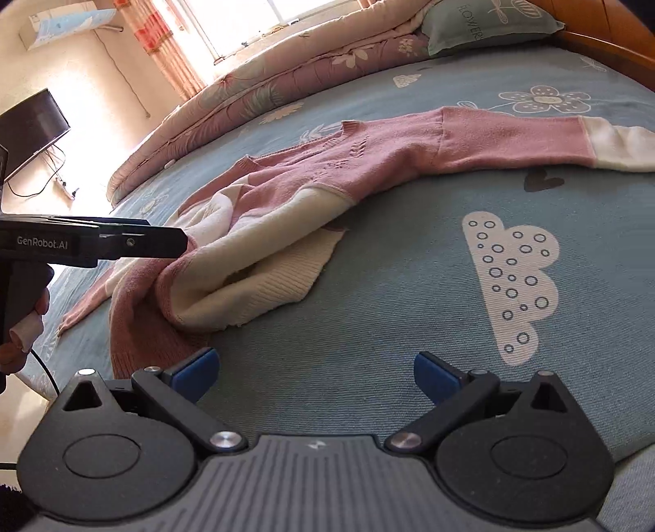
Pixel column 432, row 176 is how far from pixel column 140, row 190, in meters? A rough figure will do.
~1.24 m
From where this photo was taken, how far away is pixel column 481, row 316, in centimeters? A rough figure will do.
~17 cm
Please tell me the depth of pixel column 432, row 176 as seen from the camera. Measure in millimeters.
~278 mm
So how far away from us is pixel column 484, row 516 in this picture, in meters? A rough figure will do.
~0.03 m
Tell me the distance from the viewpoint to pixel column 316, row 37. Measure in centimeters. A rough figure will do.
~76 cm
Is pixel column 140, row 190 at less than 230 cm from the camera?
Yes
